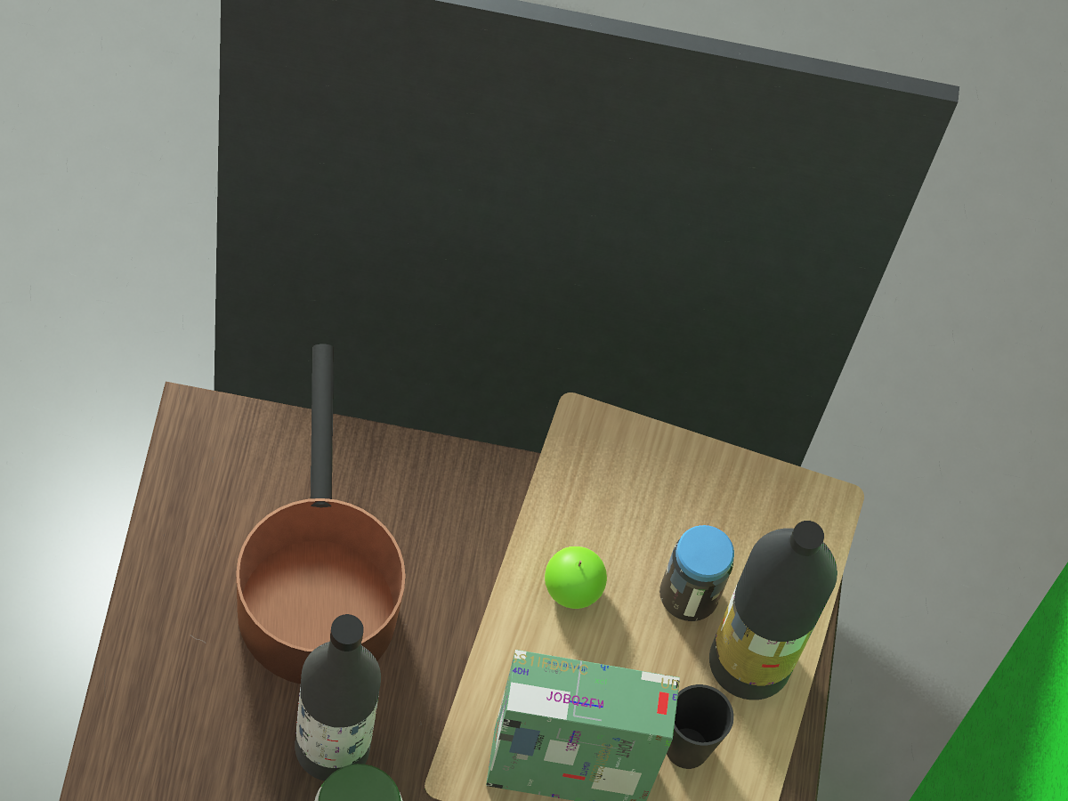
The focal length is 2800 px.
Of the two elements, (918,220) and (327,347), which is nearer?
(327,347)

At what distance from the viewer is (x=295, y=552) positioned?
292.3 cm

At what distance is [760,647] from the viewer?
109.70 inches

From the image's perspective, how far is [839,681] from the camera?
152.93 inches

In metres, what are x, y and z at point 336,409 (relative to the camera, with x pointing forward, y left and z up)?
(3.689, 0.260, -0.012)

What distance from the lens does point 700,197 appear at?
311.2 centimetres

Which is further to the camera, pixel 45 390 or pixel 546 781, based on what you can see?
pixel 45 390

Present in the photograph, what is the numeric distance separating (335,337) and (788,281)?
618 mm

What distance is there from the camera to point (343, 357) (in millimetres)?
3562

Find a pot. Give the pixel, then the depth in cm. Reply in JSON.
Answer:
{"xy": [317, 561], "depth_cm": 292.1}

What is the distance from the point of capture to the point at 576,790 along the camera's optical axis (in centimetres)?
280.4

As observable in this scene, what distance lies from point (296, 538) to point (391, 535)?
126mm

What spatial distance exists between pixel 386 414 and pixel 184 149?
0.713 metres

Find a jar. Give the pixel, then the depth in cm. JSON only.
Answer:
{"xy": [697, 573], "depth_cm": 283.8}

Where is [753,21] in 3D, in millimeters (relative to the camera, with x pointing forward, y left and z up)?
(4398, -345, 596)

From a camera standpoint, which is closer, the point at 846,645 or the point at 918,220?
the point at 846,645

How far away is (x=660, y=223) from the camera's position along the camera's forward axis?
3172mm

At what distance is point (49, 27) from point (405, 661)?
5.615ft

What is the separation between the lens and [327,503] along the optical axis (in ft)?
9.371
